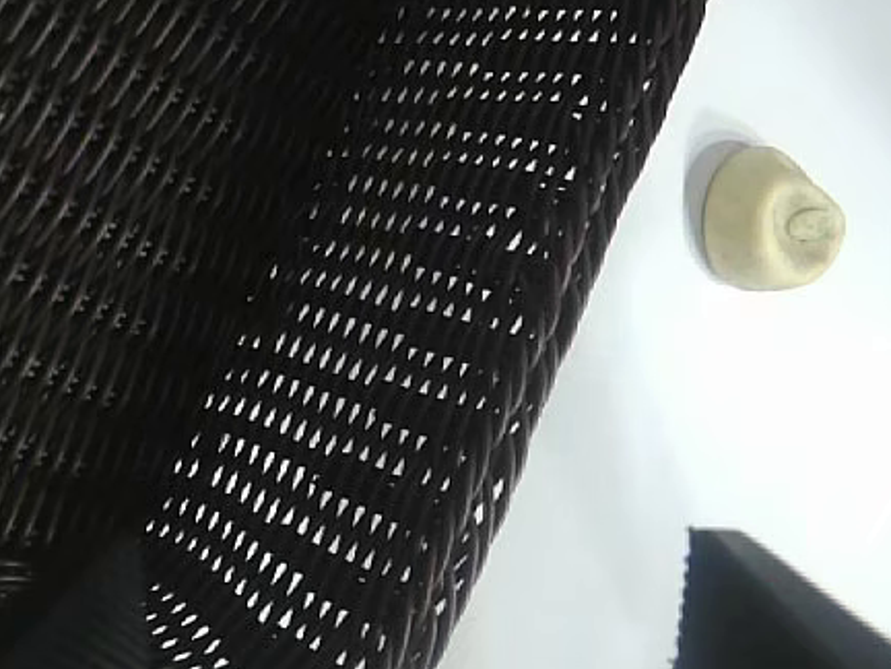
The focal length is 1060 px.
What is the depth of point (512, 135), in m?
0.292
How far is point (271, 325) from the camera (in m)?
0.323
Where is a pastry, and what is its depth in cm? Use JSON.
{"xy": [762, 217], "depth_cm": 42.2}
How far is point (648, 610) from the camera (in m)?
0.461
